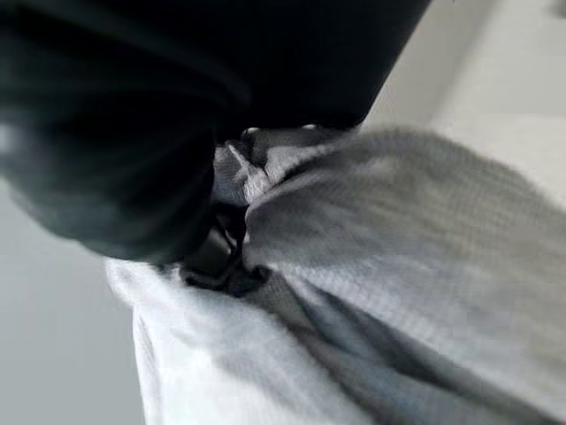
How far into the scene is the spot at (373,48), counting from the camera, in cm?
Roughly 6.4 centimetres.
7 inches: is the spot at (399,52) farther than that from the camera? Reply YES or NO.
NO.
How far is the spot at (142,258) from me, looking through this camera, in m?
Roughly 0.080 metres.
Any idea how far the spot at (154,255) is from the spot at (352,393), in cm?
Roughly 6.7 centimetres.
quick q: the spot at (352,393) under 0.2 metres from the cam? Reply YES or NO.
YES.
